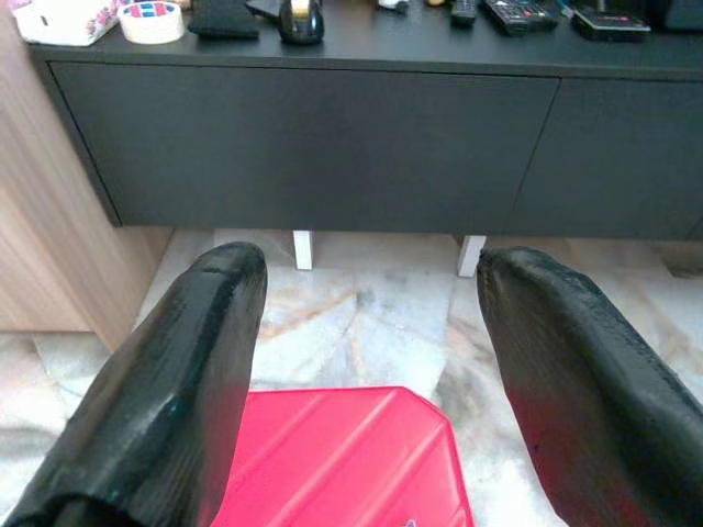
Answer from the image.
> Guess how far the spot at (622, 223) is from the lens. Answer in centimetres. Round it.
~86 cm
> Guess how far the spot at (515, 250) is from the lens. Answer in centimetres. Round it.
~9 cm
> Guess how far the spot at (266, 373) is from the lens. Answer in centimetres. Round it.
~90 cm
